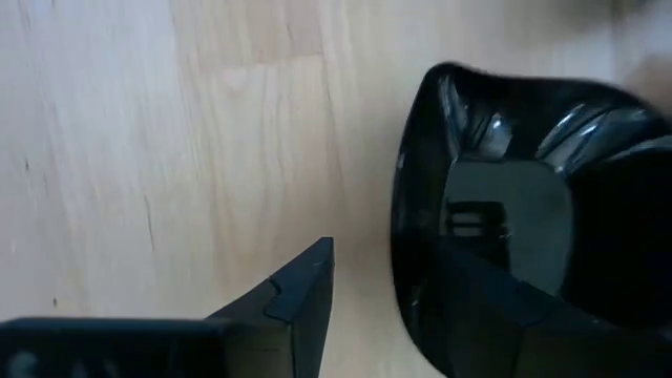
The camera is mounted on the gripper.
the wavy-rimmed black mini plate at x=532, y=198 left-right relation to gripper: Right
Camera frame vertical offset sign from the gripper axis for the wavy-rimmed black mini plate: Up
